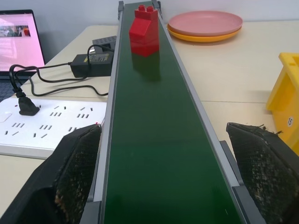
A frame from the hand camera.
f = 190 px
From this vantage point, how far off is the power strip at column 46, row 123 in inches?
9.8 in
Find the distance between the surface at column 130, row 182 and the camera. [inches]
4.9 in
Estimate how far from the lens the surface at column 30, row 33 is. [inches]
26.9 in
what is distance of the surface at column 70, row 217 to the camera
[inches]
2.5 in
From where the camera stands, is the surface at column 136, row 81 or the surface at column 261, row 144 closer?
the surface at column 261, row 144
